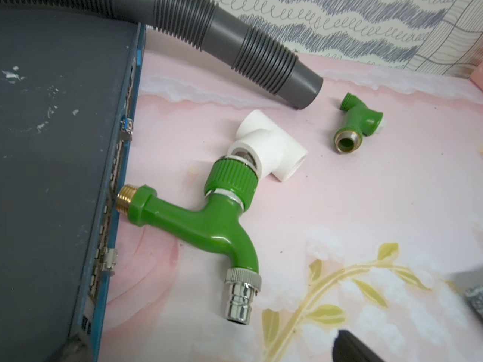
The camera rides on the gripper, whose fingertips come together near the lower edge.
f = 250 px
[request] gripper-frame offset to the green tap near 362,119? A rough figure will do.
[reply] Shift 17 centimeters to the right, 4 centimeters up and 24 centimeters forward.
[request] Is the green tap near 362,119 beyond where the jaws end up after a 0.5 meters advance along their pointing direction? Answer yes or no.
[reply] no
